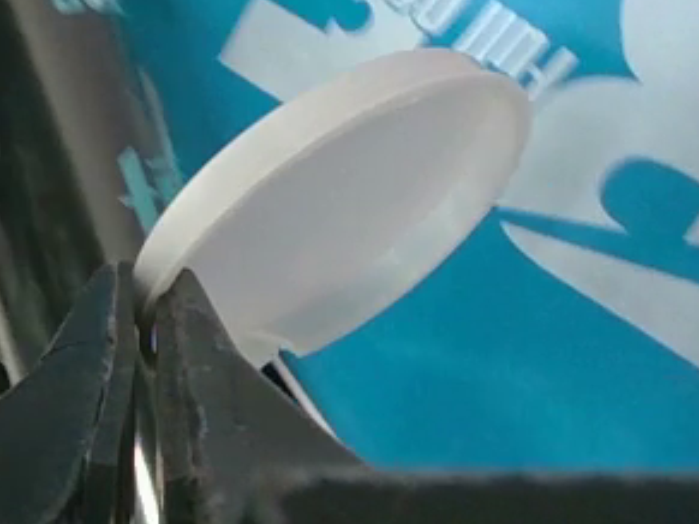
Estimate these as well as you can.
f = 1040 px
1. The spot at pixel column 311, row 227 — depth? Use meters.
0.153 m from the camera.
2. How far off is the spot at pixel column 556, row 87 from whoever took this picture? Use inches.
The spot at pixel column 556, row 87 sits about 11.8 in away.
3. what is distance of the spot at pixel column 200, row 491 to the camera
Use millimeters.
About 72 mm.
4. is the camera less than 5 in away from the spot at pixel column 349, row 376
No
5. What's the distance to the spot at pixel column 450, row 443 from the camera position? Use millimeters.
Maybe 291 mm.
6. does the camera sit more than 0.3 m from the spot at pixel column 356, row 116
No
